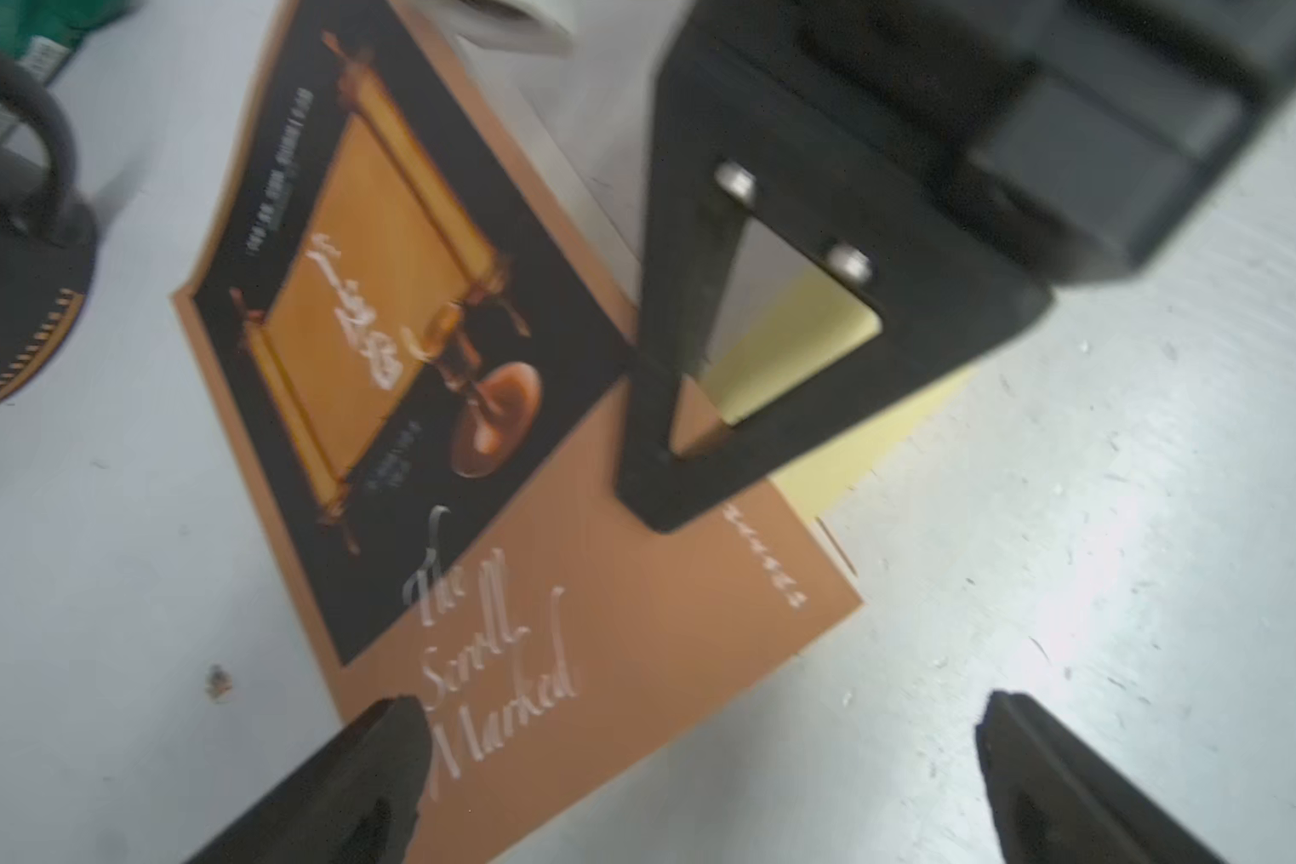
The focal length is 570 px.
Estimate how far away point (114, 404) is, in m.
0.233
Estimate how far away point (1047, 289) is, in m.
0.074
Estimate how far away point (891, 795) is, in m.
0.158
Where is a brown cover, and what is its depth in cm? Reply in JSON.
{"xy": [565, 632], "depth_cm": 13.3}
